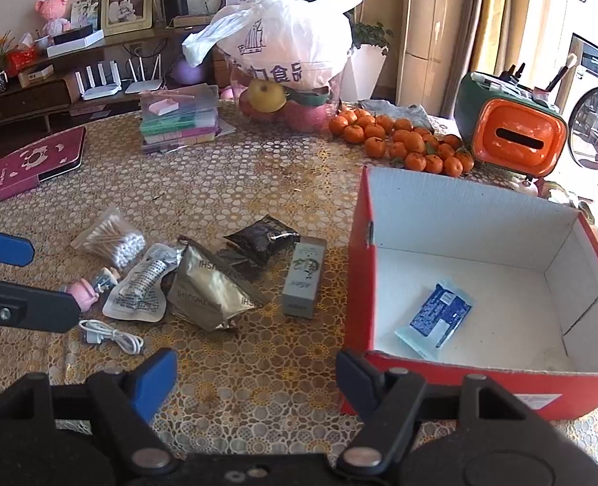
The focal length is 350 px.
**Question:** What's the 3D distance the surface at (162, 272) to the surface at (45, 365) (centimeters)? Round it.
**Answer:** About 16 cm

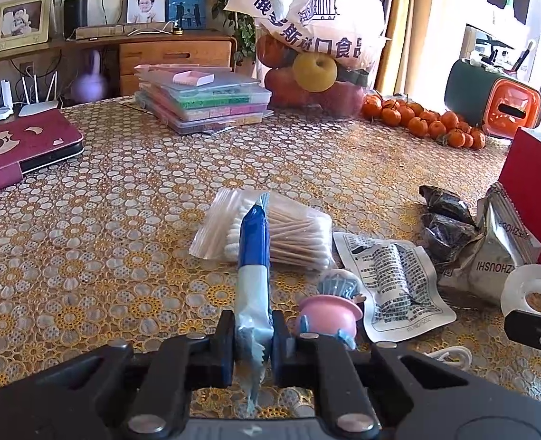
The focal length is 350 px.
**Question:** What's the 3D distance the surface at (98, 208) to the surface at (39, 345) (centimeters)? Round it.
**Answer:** About 14 cm

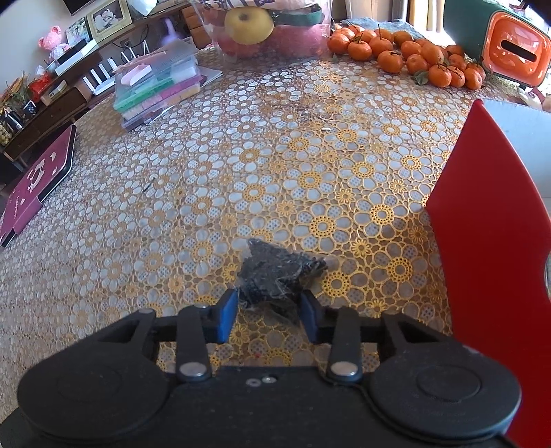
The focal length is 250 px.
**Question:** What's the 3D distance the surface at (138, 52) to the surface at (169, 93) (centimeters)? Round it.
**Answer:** About 158 cm

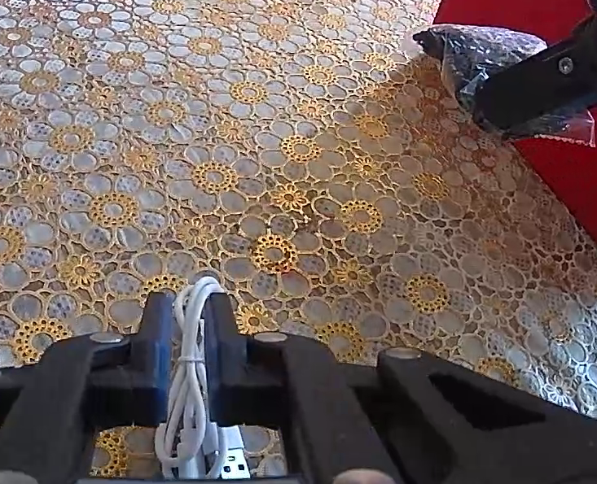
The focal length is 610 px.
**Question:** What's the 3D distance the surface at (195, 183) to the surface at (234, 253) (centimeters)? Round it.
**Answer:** About 4 cm

